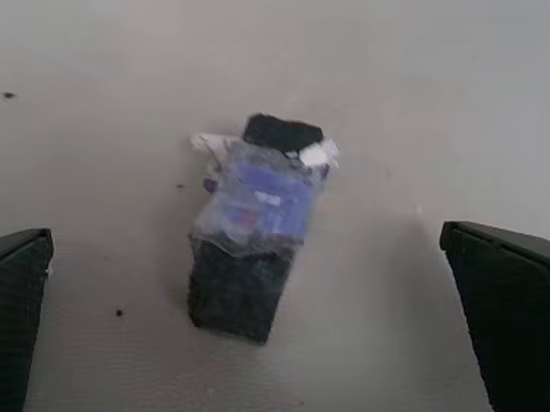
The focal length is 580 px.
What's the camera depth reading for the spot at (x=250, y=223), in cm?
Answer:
9.0
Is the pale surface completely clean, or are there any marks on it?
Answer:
It has a few small dark specks scattered on it.
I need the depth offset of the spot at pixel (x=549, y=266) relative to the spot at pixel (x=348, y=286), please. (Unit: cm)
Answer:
-3.0
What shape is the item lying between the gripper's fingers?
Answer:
It is roughly a long rectangular block.
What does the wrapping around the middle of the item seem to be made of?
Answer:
It looks like thin, crinkled, partly clear plastic.
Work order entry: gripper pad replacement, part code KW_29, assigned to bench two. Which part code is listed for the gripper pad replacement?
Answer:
The part code listed is KW_29.
